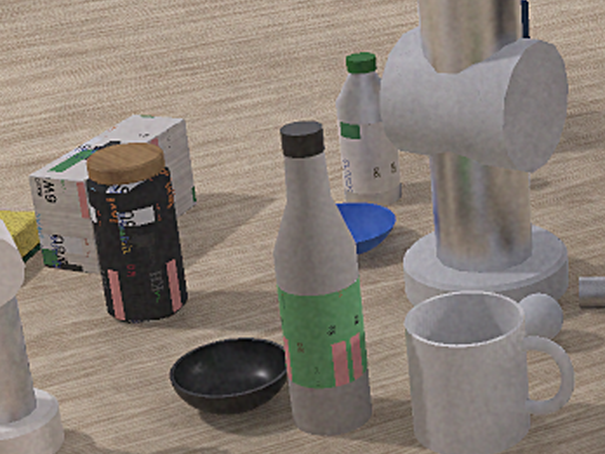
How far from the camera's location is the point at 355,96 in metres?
1.466

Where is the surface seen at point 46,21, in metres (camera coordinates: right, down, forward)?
(-0.387, -0.312, 2.309)

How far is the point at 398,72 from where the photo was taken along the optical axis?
4.010 feet

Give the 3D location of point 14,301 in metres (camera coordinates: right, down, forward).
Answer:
(-0.203, 0.053, 1.096)

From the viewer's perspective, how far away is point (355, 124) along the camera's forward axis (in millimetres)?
1471

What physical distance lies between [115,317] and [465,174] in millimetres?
332

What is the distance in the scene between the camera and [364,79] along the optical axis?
1.466m

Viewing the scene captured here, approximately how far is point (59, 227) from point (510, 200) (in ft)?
1.441

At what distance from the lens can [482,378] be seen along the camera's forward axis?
1.039 m

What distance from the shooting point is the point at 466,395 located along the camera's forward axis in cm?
104.4

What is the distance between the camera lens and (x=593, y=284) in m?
1.236

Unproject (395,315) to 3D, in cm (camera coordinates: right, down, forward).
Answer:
(7.9, 7.6, 127.9)

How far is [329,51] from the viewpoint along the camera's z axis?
79.65 inches

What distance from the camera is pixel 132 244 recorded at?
1.283 metres
